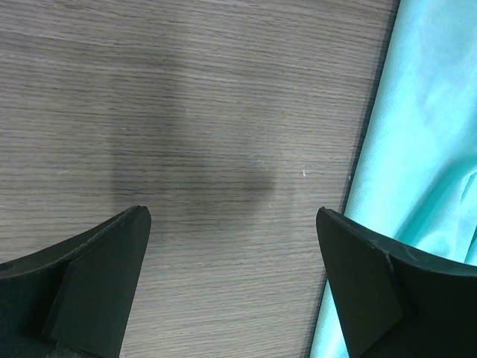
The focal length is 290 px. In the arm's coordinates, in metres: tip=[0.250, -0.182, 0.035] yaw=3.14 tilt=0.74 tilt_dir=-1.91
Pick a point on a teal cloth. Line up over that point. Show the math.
Teal cloth: at (413, 194)
Spot straight below the gripper: (221, 204)
Error right in the picture ≈ 0.134 m
Error up in the picture ≈ 0.000 m
Picture right, in the arm's axes = (cos(yaw), sin(yaw)) = (cos(3.14), sin(3.14)) = (-1.000, 0.002)
Picture up, in the arm's axes = (-sin(yaw), cos(yaw)) = (-0.002, -1.000)
Move = error right · picture right + error up · picture up = 0.134 · (-1.000, 0.002) + 0.000 · (-0.002, -1.000) = (-0.134, 0.000) m
Goal = tip + move = (0.250, -0.182) + (-0.134, 0.000) = (0.116, -0.182) m
Distance to move = √((-0.134)² + 0.000²) = 0.134 m
Lined up before the move (within 0.02 m)? 0.134 ≥ 0.02, so no
